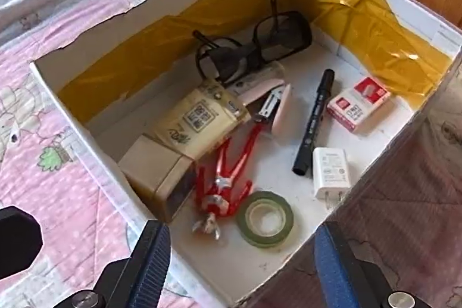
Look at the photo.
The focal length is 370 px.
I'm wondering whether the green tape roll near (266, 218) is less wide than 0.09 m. Yes
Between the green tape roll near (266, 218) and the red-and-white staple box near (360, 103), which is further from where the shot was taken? The red-and-white staple box
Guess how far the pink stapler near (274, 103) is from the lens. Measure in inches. ~14.0 in
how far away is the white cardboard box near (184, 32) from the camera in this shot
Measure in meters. ~0.353 m
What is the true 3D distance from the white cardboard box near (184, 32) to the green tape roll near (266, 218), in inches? ~7.7 in
